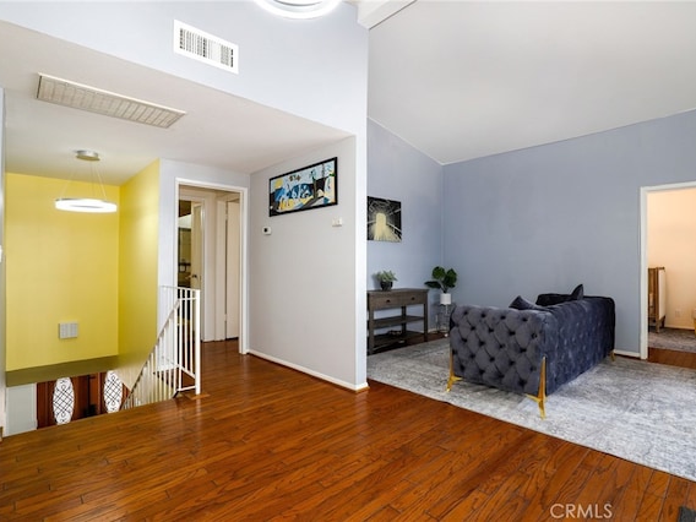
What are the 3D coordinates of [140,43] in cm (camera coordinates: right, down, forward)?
(-131, -137, 239)

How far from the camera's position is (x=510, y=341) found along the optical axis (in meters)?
3.11

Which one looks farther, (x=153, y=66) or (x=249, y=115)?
(x=249, y=115)

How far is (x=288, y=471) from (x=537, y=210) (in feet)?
16.9

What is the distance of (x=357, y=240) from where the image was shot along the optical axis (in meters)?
3.64

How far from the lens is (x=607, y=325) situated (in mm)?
4361

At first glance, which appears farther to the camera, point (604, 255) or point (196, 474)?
point (604, 255)

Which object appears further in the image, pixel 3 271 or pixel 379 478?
pixel 3 271

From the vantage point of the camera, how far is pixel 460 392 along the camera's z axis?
350 cm

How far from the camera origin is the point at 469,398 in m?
3.35

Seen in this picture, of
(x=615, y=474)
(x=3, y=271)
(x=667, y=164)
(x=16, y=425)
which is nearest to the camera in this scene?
(x=615, y=474)

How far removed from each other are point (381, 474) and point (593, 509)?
1.10 metres

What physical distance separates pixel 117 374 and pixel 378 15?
630cm

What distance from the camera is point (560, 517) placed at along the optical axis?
5.86ft

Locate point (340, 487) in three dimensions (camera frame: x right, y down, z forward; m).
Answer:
(-0.04, 1.27, 2.08)

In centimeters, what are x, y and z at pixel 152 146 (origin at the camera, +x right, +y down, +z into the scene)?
(-207, -122, 402)

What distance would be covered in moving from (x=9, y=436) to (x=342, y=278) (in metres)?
2.76

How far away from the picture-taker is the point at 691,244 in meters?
6.34

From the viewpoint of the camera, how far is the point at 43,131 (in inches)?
140

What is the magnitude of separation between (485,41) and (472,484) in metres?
3.88

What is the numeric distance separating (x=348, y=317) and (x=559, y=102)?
3.73 meters

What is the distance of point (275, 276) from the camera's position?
4686mm

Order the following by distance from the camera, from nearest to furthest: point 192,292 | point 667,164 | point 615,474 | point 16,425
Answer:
point 615,474 < point 192,292 < point 667,164 < point 16,425
